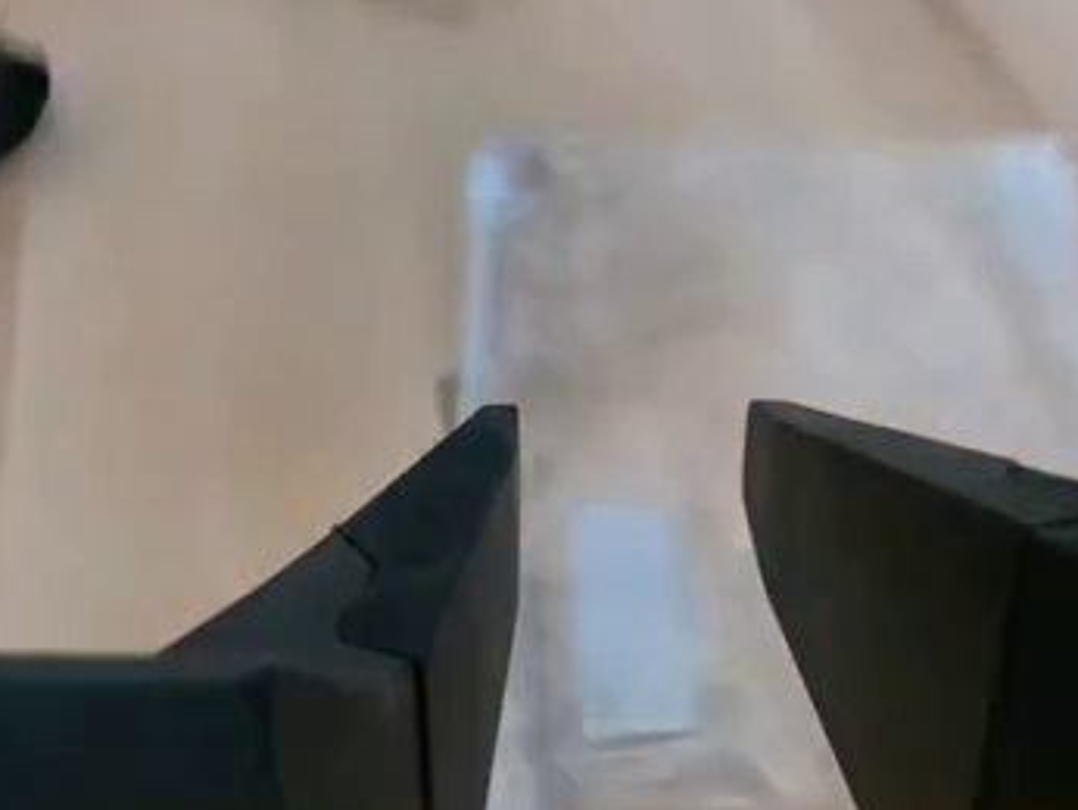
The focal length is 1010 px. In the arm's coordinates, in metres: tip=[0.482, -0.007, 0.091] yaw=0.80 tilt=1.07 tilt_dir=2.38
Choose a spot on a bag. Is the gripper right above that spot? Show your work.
Bag: pixel (783, 294)
Where the gripper would land: (599, 708)
Error right in the image ≈ 0.047 m
Error up in the image ≈ 0.094 m
Image right, in the arm's axes = (cos(yaw), sin(yaw)) = (cos(0.80), sin(0.80)) = (0.697, 0.717)
Image up, in the arm's axes = (-sin(yaw), cos(yaw)) = (-0.717, 0.697)
Move = error right × image right + error up × image up = 0.047 × (0.697, 0.717) + 0.094 × (-0.717, 0.697) = (-0.035, 0.099) m
New position = tip + move = (0.482, -0.007) + (-0.035, 0.099) = (0.447, 0.092) m
Length of the move = √((-0.035)² + 0.099²) = 0.105 m
Lined up (within 0.02 m)? 0.105 ≥ 0.02, so no
